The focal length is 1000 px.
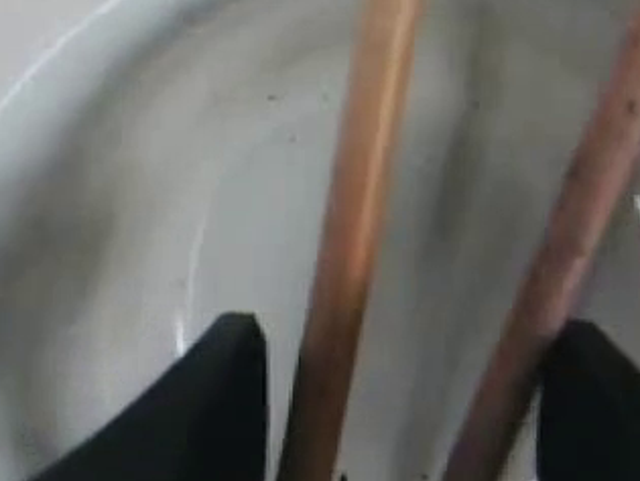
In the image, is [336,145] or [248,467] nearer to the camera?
[248,467]

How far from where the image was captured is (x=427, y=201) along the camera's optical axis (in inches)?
6.45

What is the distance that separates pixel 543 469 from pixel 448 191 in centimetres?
5.7

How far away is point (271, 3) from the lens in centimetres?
12.2

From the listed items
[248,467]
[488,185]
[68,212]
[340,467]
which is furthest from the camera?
[340,467]

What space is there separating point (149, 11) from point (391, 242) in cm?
6.5

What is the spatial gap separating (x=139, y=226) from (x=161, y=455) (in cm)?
7.5

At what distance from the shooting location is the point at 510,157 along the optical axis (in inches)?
6.25

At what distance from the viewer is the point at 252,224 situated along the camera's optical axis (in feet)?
0.547

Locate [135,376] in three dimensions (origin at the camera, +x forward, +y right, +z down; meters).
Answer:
(0.164, -0.029, 0.021)

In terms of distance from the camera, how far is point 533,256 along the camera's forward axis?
163 millimetres

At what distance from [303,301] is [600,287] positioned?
4.9cm

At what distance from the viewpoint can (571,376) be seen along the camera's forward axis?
104 mm

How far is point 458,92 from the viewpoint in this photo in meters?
0.157

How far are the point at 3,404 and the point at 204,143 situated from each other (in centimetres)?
4.7

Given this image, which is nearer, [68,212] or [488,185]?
[68,212]

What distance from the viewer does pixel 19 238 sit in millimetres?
136

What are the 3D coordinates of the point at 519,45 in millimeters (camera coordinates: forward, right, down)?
(148, 30, -29)

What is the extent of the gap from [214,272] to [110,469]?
3.39 inches

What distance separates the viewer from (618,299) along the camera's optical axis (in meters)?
0.163

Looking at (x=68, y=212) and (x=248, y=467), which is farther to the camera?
(x=68, y=212)

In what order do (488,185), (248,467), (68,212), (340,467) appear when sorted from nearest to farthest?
(248,467) → (68,212) → (488,185) → (340,467)

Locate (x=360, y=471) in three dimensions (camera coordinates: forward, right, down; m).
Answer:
(0.180, 0.007, 0.040)
